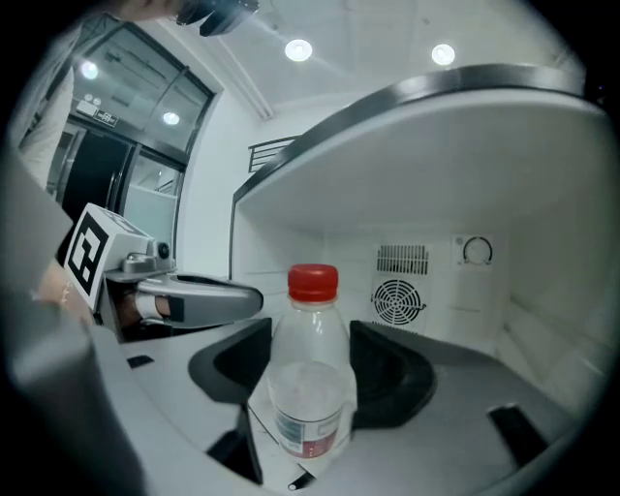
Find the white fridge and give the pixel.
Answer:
(455, 175)

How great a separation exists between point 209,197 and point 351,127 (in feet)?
9.99

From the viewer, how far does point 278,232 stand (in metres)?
0.26

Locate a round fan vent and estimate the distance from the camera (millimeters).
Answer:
[394,299], 224 millimeters

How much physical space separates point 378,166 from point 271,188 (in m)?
0.10

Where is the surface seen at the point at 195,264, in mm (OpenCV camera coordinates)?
(-1979, 267, 2064)

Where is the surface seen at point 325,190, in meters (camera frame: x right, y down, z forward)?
(0.013, -0.056, 0.134)

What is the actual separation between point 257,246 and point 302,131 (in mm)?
3834

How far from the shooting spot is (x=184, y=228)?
6.077ft

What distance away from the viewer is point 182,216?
1866 millimetres

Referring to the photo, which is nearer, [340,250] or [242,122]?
[340,250]

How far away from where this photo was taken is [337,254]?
323 millimetres

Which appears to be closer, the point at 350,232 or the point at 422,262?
the point at 422,262

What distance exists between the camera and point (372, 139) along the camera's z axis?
67 millimetres

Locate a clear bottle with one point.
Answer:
[310,372]

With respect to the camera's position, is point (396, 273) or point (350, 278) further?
point (350, 278)

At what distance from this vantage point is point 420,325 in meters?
0.19

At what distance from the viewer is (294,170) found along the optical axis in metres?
0.11

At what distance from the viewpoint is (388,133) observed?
0.196ft

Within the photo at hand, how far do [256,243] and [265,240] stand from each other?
1.8cm
